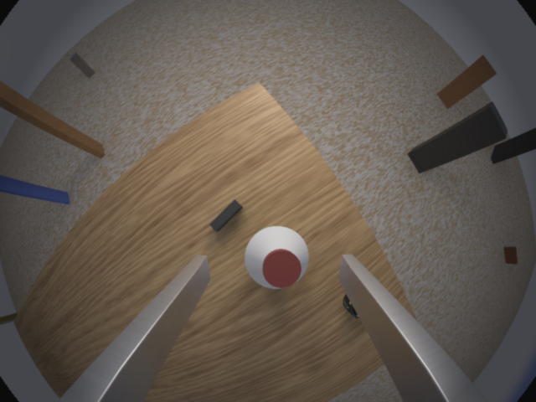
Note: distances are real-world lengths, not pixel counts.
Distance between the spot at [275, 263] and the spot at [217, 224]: 179 millimetres
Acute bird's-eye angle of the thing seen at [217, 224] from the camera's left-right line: 45°
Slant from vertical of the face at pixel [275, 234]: 30°
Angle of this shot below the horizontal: 83°
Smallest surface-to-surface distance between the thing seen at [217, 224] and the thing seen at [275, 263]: 46 millimetres
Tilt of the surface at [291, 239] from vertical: 30°
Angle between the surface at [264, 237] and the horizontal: 60°
